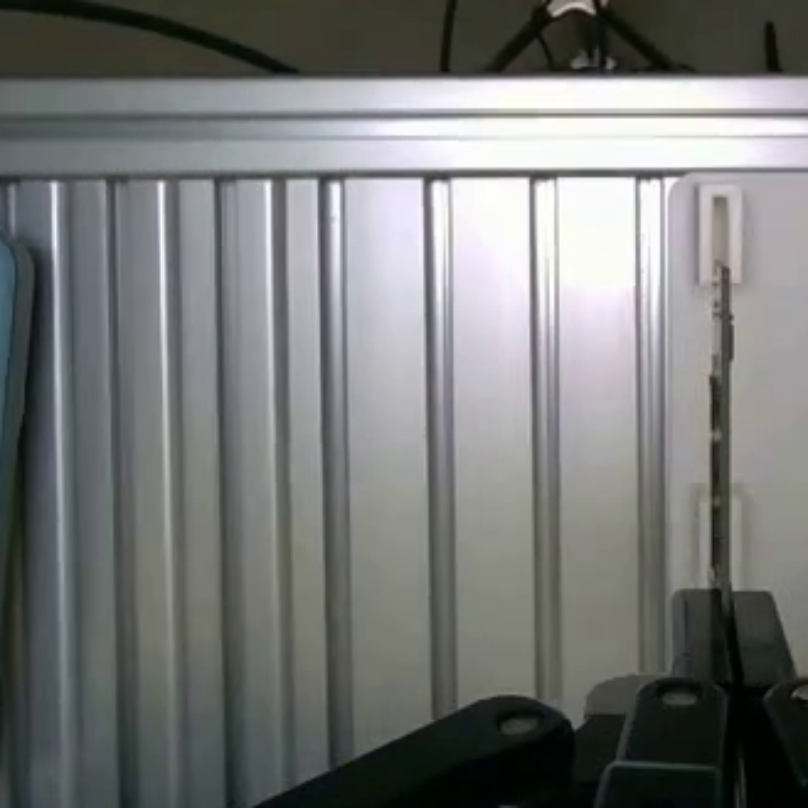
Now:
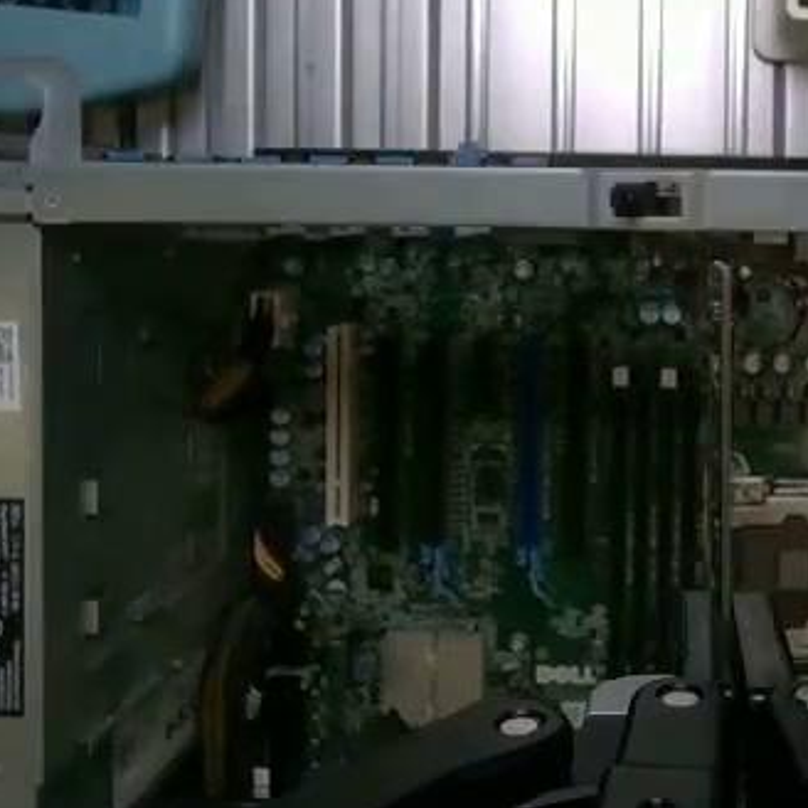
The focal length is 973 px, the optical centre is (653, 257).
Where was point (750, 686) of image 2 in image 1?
on the gripper
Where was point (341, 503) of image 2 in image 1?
out of view
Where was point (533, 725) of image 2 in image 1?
on the gripper
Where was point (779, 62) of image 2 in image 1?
hidden
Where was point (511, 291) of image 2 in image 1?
out of view
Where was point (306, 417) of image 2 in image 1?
out of view
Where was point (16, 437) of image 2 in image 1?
out of view
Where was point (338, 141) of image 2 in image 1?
out of view
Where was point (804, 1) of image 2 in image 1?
hidden
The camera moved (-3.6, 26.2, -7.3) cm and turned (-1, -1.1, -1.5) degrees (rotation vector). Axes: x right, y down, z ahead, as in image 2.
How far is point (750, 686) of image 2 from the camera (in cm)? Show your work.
Match in image 1: it moves with the camera, so can't triangulate
Depth ≈ 11.7 cm
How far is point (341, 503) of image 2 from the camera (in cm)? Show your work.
Match in image 1: out of view, so can't triangulate
Depth ≈ 41.5 cm
